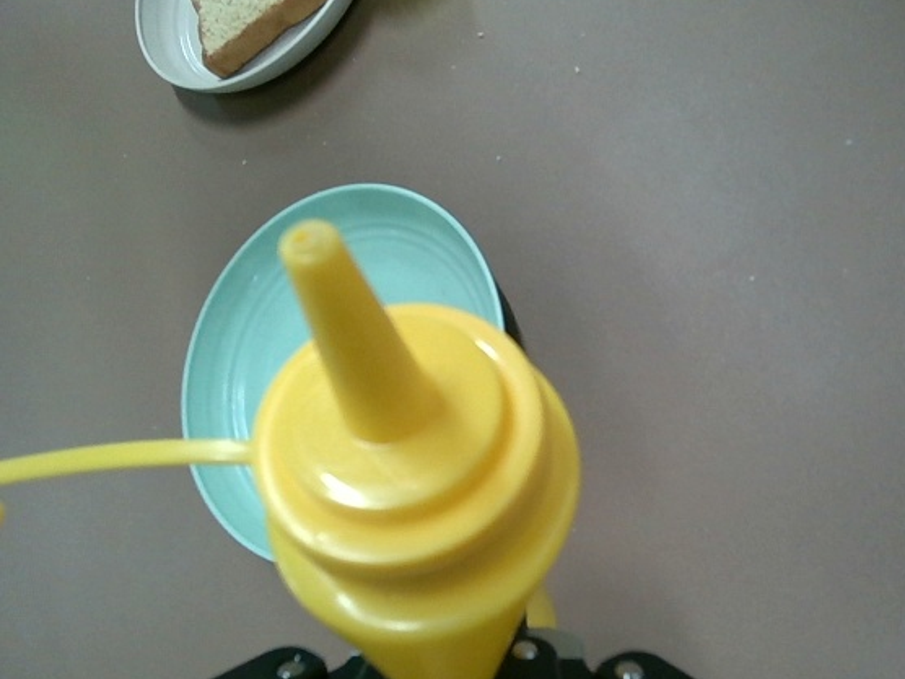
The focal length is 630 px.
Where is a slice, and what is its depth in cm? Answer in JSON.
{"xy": [244, 15], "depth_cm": 40.3}
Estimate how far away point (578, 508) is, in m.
0.284
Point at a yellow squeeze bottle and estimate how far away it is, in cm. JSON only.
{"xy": [417, 453], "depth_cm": 7.7}
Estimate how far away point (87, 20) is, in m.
0.510
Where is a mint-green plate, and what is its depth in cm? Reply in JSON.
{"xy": [414, 251], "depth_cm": 33.4}
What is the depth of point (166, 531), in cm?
37.4
